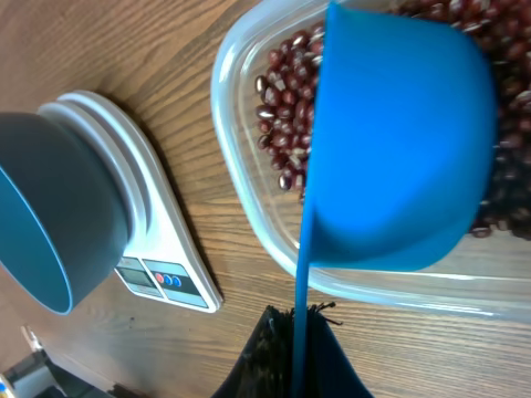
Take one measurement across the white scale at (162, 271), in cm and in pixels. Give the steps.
Real span ≈ 21.8 cm
Edge pixels: (76, 92), (182, 306)
Span in the image = sqrt((182 - 76)^2 + (306 - 92)^2) = 239 px
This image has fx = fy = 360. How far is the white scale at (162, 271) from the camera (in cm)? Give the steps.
Distance from the camera = focal length * real span / span in the image = 360 * 21.8 / 239 = 32.8 cm
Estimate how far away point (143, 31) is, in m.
0.25
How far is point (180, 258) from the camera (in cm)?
31.0
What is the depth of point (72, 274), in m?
0.24
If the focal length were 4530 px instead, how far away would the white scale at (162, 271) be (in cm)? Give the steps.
Distance from the camera = focal length * real span / span in the image = 4530 * 21.8 / 239 = 413.2 cm
